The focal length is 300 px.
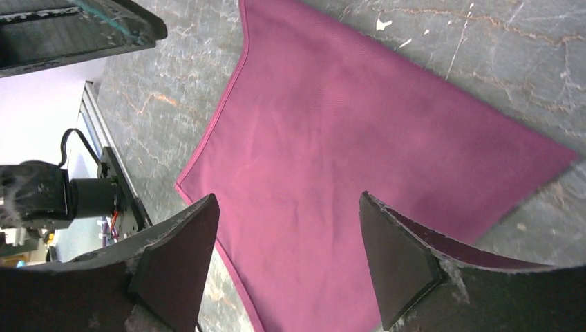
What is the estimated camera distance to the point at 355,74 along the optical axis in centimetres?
20.8

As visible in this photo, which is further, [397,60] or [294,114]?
[294,114]

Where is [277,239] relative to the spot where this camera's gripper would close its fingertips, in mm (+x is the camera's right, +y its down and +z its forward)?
(-10, 45, 107)

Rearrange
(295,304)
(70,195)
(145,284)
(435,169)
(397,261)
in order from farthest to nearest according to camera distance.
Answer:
(70,195), (295,304), (435,169), (397,261), (145,284)

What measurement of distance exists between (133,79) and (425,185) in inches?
18.48

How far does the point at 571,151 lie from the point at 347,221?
12.5cm

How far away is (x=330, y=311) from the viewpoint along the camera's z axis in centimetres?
21.9

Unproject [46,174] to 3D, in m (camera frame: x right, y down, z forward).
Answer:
(-0.335, 0.010, 0.405)

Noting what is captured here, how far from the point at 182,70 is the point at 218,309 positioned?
0.282 m

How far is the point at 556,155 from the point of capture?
13.7cm

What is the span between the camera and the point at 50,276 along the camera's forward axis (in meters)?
0.046

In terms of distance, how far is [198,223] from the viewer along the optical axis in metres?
0.117

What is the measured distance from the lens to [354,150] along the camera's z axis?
0.684 ft

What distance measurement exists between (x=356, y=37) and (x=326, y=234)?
14.2 cm

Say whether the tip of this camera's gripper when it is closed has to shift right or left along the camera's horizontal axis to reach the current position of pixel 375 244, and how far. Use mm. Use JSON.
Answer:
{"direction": "right", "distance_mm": 36}

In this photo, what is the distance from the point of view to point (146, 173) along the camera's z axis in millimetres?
436

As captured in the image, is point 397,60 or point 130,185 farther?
point 130,185

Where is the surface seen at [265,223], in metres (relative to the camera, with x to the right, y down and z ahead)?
(-0.023, 0.050, 0.267)

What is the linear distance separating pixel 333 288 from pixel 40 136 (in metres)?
0.763

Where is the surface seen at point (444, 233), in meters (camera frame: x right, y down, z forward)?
(0.087, 0.037, 0.168)

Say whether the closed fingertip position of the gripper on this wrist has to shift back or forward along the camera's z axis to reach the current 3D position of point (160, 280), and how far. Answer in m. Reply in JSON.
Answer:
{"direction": "back", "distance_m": 0.066}

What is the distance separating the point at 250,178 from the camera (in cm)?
28.1

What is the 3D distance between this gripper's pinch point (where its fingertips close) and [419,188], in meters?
0.084

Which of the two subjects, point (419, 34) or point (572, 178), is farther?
point (419, 34)

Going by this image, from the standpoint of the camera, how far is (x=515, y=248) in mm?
148

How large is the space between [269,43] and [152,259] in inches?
9.09

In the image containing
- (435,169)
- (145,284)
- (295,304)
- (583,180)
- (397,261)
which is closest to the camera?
(145,284)
